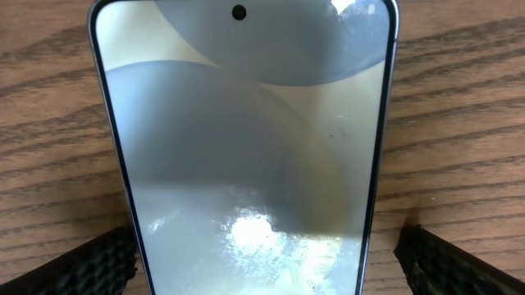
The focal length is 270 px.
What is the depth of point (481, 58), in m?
0.074
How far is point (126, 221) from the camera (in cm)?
9.4
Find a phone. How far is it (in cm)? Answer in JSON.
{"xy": [244, 81], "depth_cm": 7.0}
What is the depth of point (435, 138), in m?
0.082
